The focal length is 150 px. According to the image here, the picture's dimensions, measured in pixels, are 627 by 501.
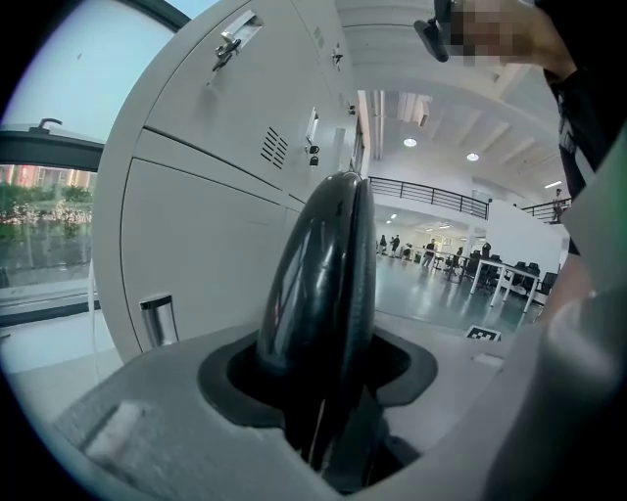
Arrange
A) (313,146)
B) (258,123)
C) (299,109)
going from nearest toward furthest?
(258,123) < (299,109) < (313,146)

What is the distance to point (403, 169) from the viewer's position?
5.855 m

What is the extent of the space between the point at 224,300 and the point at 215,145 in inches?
9.01

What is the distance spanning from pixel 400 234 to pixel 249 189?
801.0 centimetres

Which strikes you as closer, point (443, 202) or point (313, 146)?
point (313, 146)

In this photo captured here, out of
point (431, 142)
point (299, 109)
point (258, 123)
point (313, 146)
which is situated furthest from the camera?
point (431, 142)

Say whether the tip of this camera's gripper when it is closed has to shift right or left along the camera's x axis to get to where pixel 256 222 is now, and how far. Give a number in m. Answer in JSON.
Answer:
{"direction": "left", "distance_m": 0.113}

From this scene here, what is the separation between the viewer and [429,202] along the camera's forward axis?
18.635 feet

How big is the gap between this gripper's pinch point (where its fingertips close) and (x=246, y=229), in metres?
0.191

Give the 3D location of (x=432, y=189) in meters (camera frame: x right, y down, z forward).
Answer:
(5.347, -2.632, 5.500)

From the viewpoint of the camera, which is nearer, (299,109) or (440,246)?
(299,109)

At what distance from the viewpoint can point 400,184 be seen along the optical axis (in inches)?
241.41

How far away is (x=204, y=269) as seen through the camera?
17.1 cm

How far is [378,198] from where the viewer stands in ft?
21.549

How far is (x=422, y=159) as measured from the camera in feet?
17.366

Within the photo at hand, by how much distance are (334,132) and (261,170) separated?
435mm

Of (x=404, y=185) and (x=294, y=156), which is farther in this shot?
(x=404, y=185)

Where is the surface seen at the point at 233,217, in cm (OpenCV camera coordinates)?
(-12.1, -4.3, 20.2)

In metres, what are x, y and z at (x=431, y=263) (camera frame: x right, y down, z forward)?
(4.940, 0.728, 5.361)

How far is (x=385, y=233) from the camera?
7195mm

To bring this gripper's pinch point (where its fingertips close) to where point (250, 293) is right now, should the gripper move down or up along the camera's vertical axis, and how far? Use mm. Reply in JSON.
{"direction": "down", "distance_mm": 39}

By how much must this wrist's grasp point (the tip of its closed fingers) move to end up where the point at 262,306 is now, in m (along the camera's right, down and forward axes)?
(-0.132, 0.087, 0.209)

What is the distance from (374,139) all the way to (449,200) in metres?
4.345

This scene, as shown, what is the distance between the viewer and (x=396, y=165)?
5.929 meters

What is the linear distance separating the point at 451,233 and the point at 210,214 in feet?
27.290

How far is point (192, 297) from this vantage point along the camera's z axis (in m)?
0.158

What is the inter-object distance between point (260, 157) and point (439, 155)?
27.200 ft
